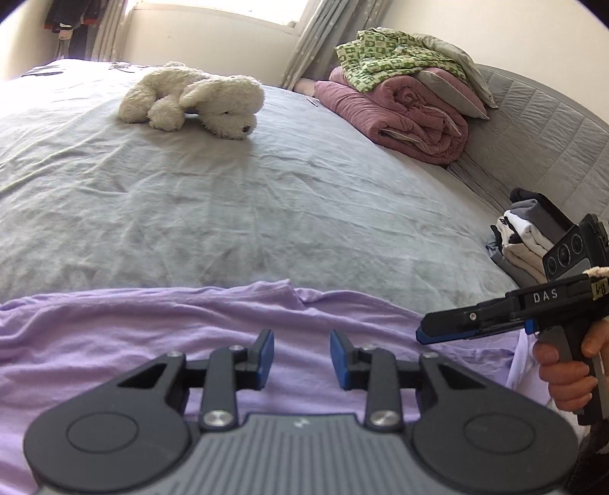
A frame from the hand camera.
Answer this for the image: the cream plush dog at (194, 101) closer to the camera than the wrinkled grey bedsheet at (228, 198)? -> nope
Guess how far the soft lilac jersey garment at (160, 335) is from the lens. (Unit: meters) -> 0.156 meters
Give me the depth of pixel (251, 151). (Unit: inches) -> 17.3 inches
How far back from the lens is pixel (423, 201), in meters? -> 0.578 meters
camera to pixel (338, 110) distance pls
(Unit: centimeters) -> 108.1 centimeters
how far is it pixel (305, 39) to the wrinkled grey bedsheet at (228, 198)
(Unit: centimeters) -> 223.7 centimeters
